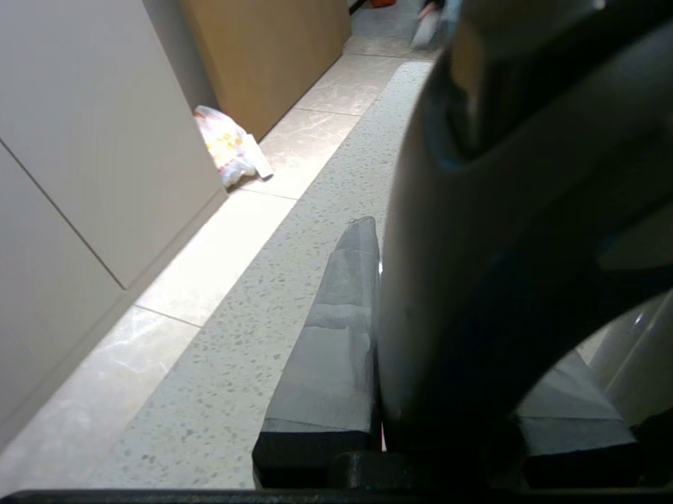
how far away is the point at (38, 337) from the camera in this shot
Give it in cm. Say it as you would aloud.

One hundred twenty-one centimetres.

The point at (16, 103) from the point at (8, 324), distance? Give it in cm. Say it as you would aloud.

Fifty-one centimetres.

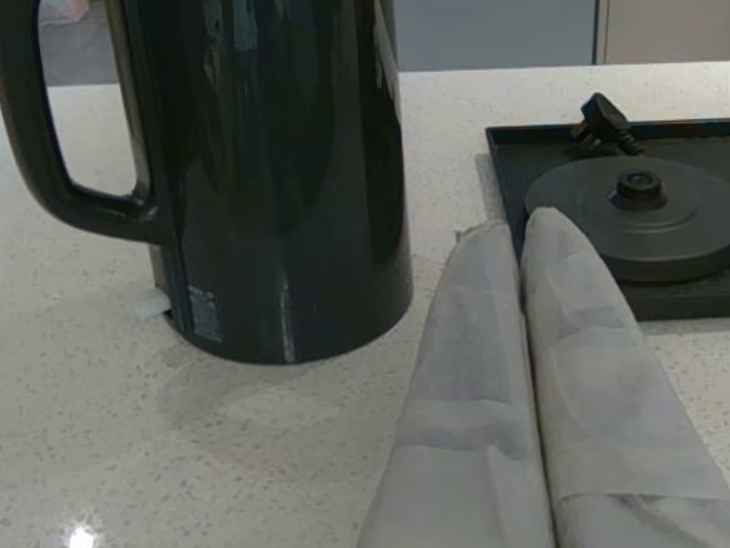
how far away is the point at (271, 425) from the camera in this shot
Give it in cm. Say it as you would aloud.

Forty-five centimetres.

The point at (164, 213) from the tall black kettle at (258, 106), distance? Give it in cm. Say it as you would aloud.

Eight centimetres.

